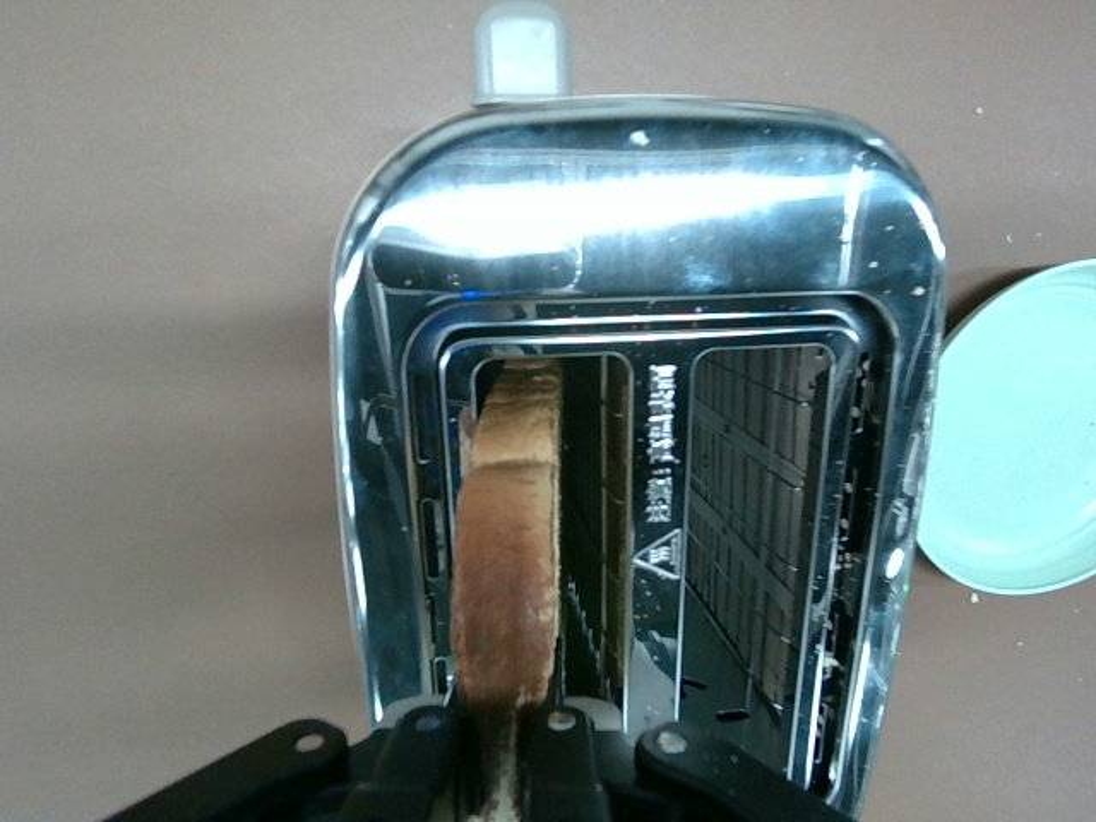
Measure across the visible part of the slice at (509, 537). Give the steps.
Actual size ~ 1.9 cm
Endpoints: (455, 537), (559, 538)
Size in the image = sqrt((559 - 455)**2 + (538 - 537)**2) = 104 px
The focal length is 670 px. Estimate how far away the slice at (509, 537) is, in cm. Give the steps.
Distance = focal length * actual size / size in the image = 670 * 1.9 / 104 = 12.2 cm
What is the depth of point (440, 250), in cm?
13.9
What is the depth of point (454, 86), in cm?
29.6
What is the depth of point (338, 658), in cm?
36.5
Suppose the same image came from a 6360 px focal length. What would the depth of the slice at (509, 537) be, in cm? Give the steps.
Distance = focal length * actual size / size in the image = 6360 * 1.9 / 104 = 116.2 cm
